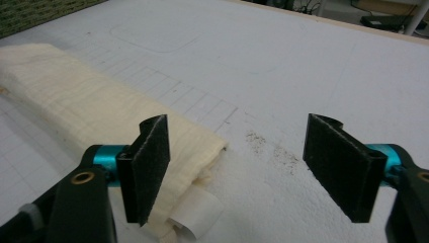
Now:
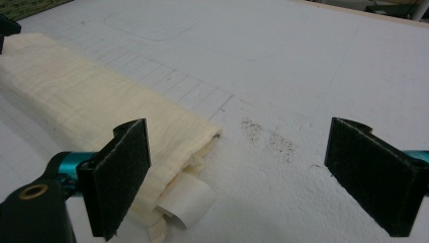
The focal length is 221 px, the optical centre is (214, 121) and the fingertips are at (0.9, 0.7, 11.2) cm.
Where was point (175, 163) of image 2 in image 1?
[187, 177]
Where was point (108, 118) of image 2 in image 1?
[119, 131]
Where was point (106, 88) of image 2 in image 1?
[115, 100]
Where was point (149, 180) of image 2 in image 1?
[163, 193]
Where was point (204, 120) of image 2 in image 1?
[211, 134]
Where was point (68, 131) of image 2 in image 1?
[81, 143]
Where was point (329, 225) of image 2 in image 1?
[332, 237]
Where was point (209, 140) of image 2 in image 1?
[217, 153]
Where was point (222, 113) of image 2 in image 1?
[227, 126]
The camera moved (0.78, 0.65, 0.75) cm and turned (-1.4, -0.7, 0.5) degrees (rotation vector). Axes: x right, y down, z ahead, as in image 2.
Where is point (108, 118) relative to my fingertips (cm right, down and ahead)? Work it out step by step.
Match in image 1: (119, 131)
Lens distortion: small
With the camera's turn undone = (119, 131) rotated by (1.4, 0.7, -0.5) degrees = (122, 126)
Parallax in x = 122 - 108 = 14 px
Pixels from centre = 122 - 214 = -92 px
Depth = (focal length · move right - pixels from centre · move ahead) / parallax = (221 · 0.78 - (-92) · 0.75) / 14 = (172.38 - (-69)) / 14 = 241.38 / 14 = 17.2 cm
Right of the camera = (x - centre x) · depth / focal length = (108 - 214) · 17.2 / 221 = -8.2 cm
Down from the camera = (y - centre y) · depth / focal length = (118 - 121) · 17.2 / 221 = -0.2 cm
From the fingertips = (right, down, depth) - fingertips = (-8.2, -0.2, 17.2) - (0.9, 0.7, 11.2) = (-9.1, -0.9, 6.0) cm
Would the fingertips close on that exact spot? no
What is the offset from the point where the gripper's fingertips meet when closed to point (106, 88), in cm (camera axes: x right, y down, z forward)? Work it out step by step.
Match in image 1: (115, 100)
Lens distortion: small
With the camera's turn undone = (115, 100) rotated by (1.4, 0.7, -0.5) degrees = (118, 96)
Parallax in x = 118 - 106 = 12 px
Pixels from centre = 118 - 214 = -96 px
Depth = (focal length · move right - pixels from centre · move ahead) / parallax = (221 · 0.78 - (-96) · 0.75) / 12 = (172.38 - (-72)) / 12 = 244.38 / 12 = 20.4 cm
Right of the camera = (x - centre x) · depth / focal length = (106 - 214) · 20.4 / 221 = -10.0 cm
Down from the camera = (y - centre y) · depth / focal length = (88 - 121) · 20.4 / 221 = -3.0 cm
From the fingertips = (right, down, depth) - fingertips = (-10.0, -3.0, 20.4) - (0.9, 0.7, 11.2) = (-10.9, -3.7, 9.2) cm
Would the fingertips close on that exact spot? no
